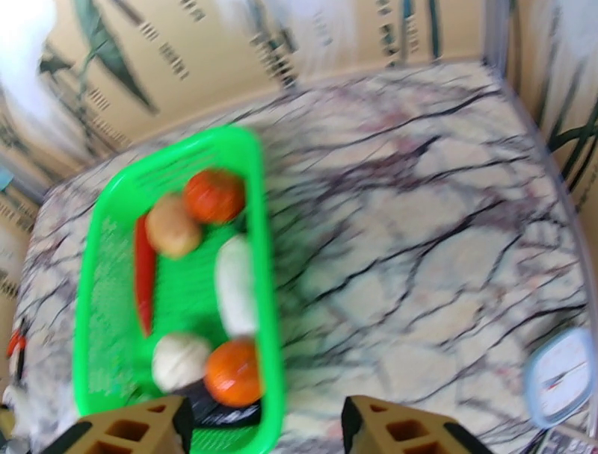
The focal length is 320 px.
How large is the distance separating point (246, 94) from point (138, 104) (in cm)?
22.0

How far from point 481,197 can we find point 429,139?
0.332ft

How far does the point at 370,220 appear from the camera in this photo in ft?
1.113

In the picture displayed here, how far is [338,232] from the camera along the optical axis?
34.8 centimetres

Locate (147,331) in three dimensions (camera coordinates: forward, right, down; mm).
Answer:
(369, -171, 129)

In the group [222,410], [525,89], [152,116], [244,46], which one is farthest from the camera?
[152,116]

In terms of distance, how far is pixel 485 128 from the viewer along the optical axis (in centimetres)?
33.2

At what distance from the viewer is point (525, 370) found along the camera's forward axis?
0.689ft

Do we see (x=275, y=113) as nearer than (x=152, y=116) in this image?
Yes

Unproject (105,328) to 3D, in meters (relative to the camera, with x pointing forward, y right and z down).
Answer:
(0.336, -0.218, 0.121)

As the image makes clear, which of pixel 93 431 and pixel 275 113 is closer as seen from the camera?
pixel 93 431

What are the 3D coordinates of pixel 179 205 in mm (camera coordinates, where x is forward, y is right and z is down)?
(384, -127, -33)

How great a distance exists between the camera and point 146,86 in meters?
0.505

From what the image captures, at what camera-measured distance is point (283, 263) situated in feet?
1.175

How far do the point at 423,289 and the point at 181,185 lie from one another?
1.140 feet

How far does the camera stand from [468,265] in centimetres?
28.1

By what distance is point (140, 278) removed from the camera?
1.281 ft

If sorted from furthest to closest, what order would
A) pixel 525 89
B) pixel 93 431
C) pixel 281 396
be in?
pixel 525 89
pixel 281 396
pixel 93 431

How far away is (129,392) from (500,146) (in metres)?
0.571

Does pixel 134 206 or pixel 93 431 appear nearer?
pixel 93 431

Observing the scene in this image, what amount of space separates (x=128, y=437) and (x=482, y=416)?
0.307 meters

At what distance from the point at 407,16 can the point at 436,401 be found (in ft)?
1.710

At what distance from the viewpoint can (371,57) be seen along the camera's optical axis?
1.467ft
